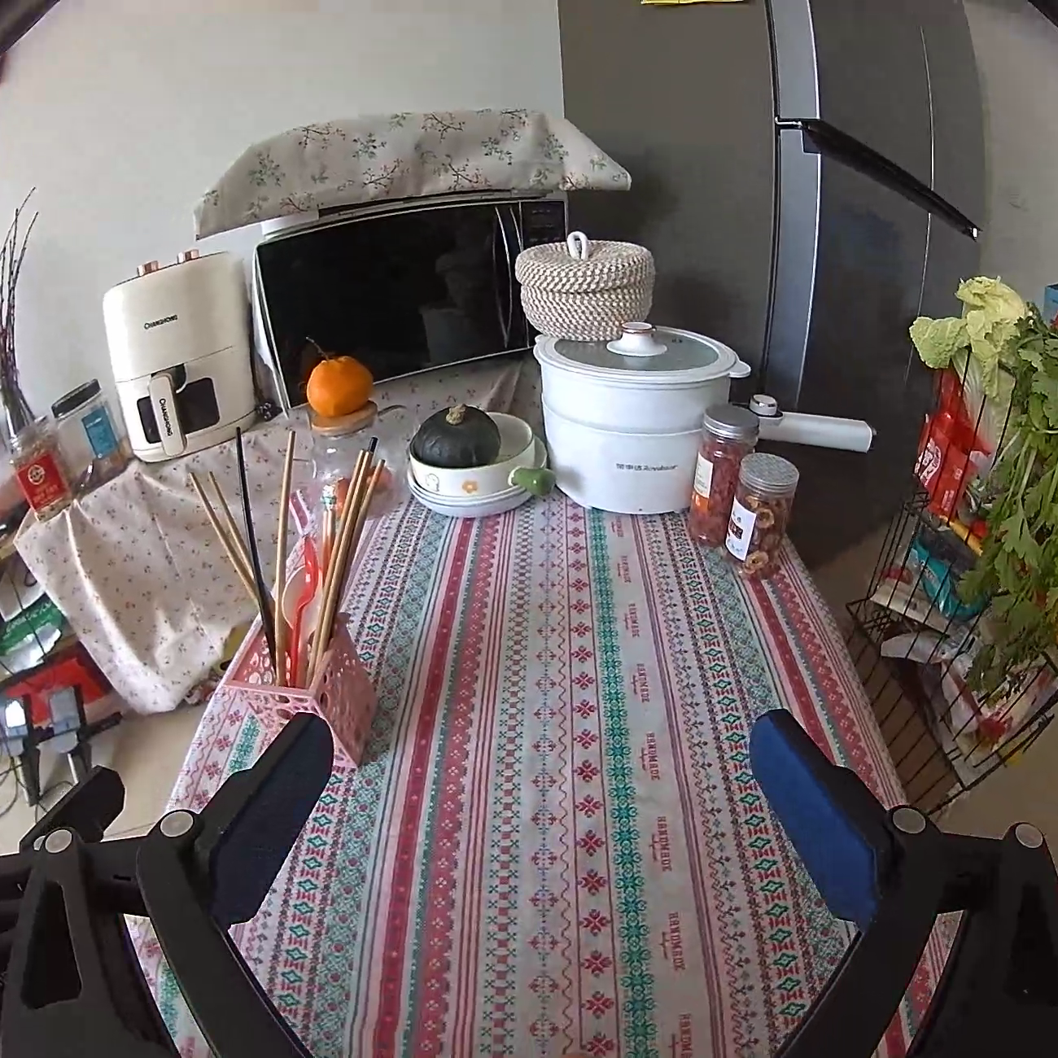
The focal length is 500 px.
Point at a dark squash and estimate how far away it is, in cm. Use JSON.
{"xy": [456, 439], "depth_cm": 54.4}
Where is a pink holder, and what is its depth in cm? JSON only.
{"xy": [343, 696], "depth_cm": 33.3}
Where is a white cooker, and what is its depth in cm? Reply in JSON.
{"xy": [628, 402], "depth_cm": 46.9}
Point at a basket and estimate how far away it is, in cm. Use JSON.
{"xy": [583, 288], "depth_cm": 47.6}
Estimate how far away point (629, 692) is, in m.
0.396
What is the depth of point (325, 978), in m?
0.216
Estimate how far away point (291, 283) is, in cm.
50.1
